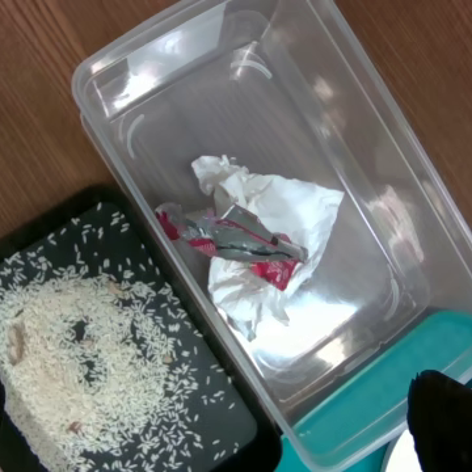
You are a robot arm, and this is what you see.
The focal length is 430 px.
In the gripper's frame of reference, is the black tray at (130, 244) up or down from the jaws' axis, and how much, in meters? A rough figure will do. Move 0.09 m down.
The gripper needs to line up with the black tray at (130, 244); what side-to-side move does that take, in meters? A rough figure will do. Maybe 0.07 m to the left.
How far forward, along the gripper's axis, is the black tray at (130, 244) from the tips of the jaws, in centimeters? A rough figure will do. It's 26 cm.
